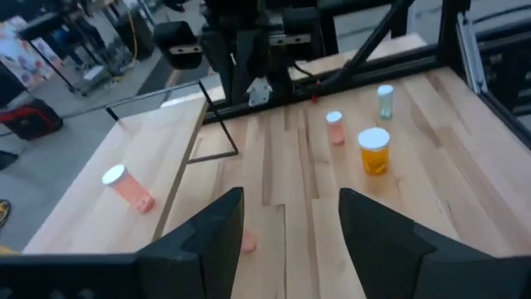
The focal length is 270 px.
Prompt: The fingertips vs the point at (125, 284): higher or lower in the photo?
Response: Higher.

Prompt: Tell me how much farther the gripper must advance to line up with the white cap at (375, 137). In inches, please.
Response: 11.3 in.

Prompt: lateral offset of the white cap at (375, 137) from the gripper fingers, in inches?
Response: 5.9 in right.

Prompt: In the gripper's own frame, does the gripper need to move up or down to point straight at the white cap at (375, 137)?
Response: Down.

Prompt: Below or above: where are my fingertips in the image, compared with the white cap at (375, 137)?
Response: Below.

